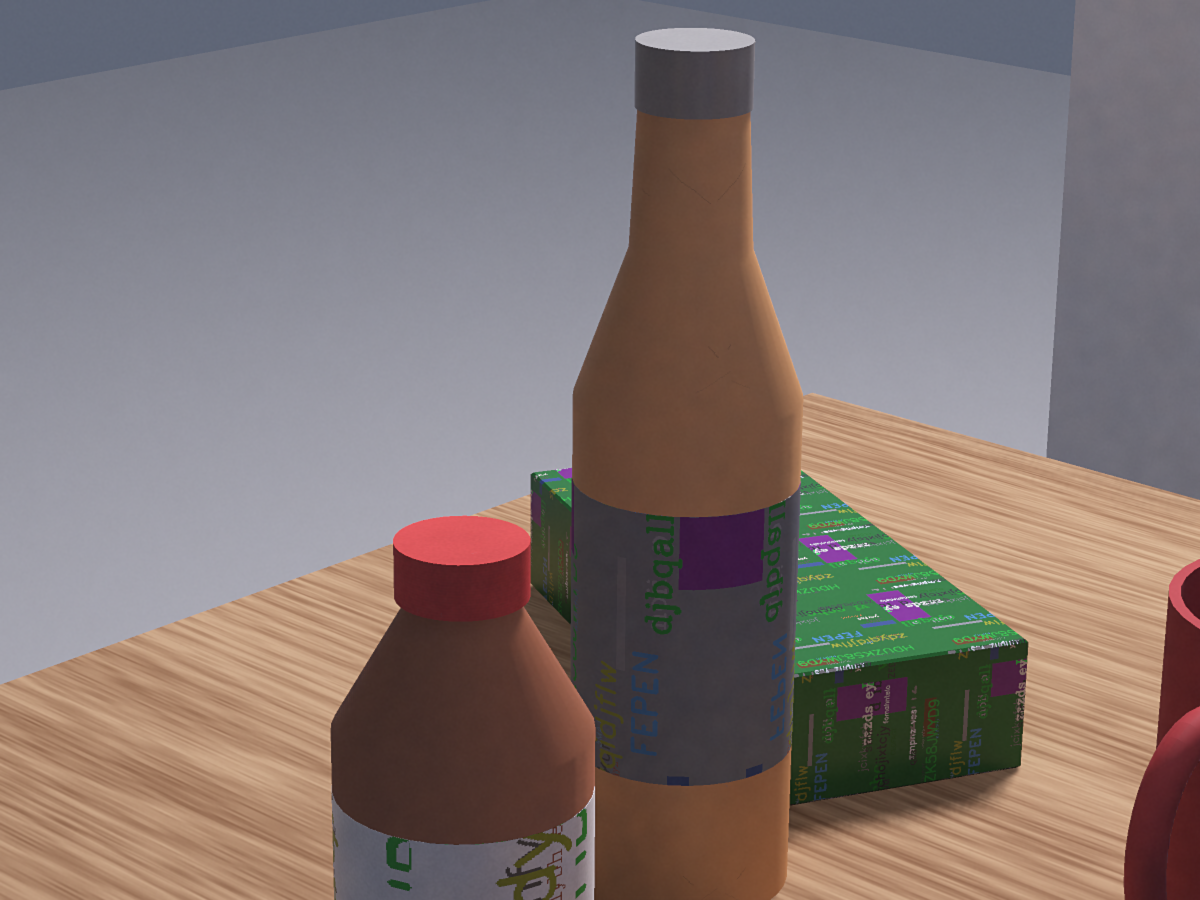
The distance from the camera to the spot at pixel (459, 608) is 618 mm.
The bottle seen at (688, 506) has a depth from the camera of 729 mm.
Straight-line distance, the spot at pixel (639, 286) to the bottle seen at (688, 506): 57 mm.
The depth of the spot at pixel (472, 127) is 5554 mm.
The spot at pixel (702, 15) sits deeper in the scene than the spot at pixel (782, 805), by 5882 mm.
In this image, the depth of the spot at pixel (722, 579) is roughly 737 mm.
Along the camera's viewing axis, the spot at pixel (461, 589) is 616 mm out.
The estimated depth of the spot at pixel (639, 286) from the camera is 727 mm.
